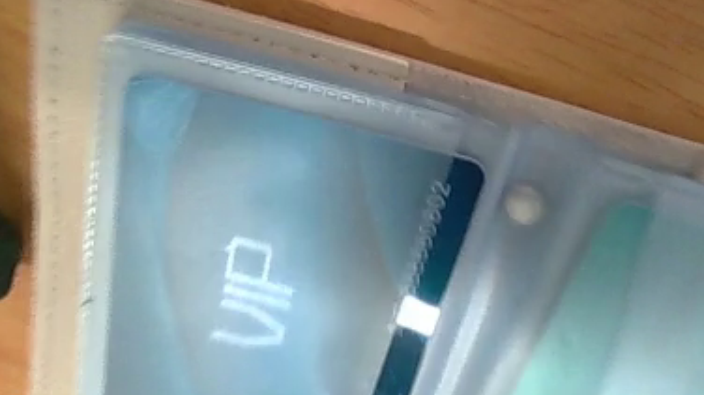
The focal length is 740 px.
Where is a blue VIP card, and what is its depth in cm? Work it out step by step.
Location: (278, 233)
Endpoints: (111, 271), (419, 359)
Span in the image = √((419 - 111)² + (359 - 271)²) = 320 px
Real span ≈ 5.4 cm
Distance from the camera = focal length · real span / span in the image = 740 · 5.4 / 320 = 12.5 cm
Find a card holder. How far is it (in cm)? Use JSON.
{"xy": [356, 268], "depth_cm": 11.4}
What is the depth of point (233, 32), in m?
0.113
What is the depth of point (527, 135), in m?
0.104
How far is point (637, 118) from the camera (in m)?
0.104
